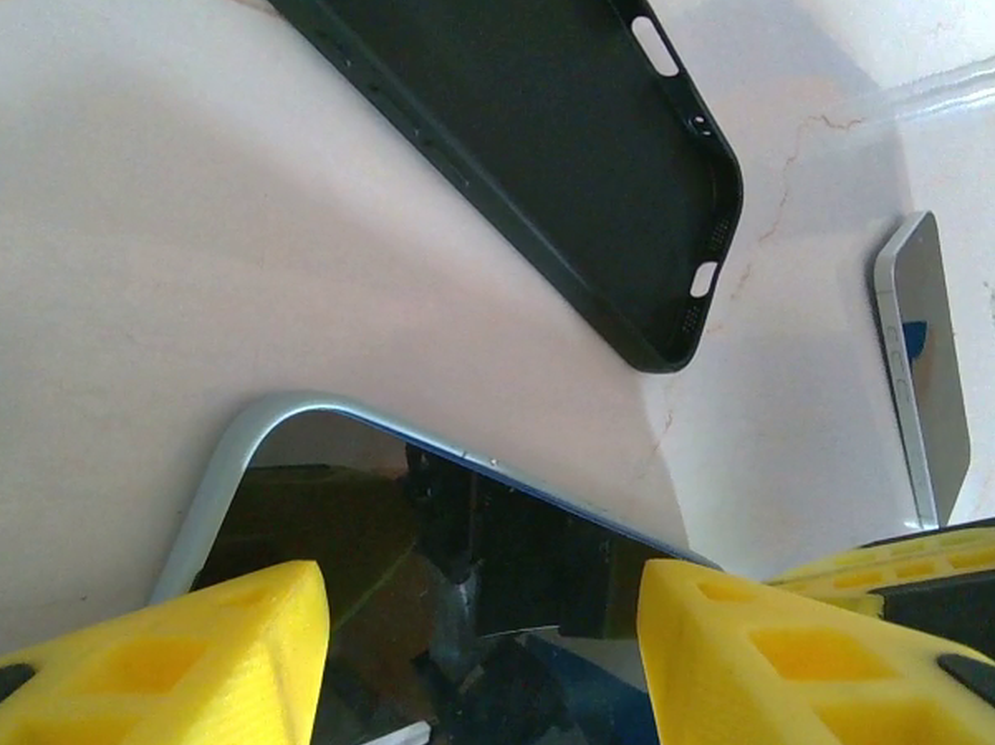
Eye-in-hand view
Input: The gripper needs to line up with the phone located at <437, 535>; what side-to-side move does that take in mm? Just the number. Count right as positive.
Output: -8
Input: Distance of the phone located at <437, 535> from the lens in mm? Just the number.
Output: 121
